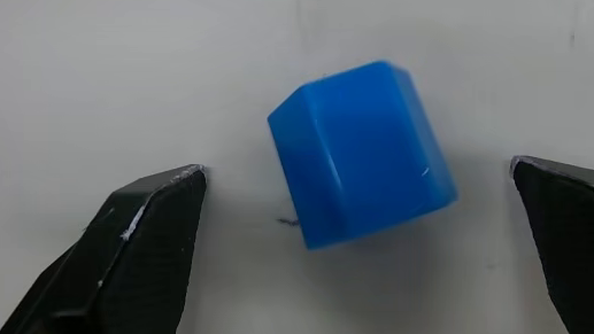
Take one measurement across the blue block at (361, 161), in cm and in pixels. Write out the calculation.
Physical span ≈ 3.0 cm
Edges: (333, 75), (384, 229)
Apparent span = √((384 − 333)² + (229 − 75)²) = 162 px
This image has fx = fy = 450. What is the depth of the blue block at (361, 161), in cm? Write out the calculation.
Distance from the camera = focal length × physical span ÷ apparent span = 450 × 3.0 ÷ 162 = 8.3 cm
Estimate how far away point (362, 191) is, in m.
0.079
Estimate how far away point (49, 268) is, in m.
0.064
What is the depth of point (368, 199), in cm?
7.9
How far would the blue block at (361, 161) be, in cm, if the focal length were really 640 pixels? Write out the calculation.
Distance from the camera = focal length × physical span ÷ apparent span = 640 × 3.0 ÷ 162 = 11.9 cm
